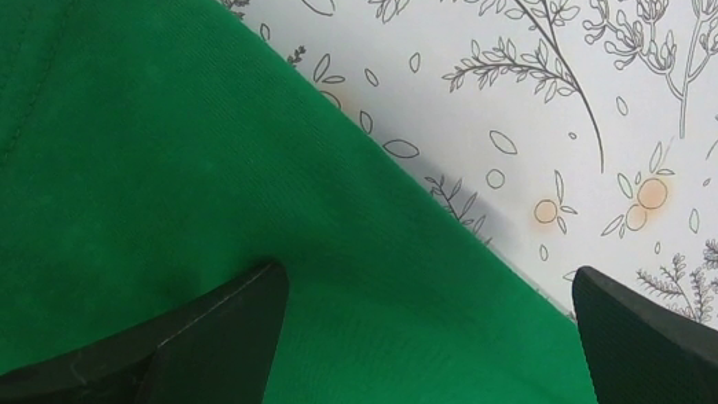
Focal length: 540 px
The distance from the gripper fingertips to the green fabric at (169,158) is what?
73 mm.

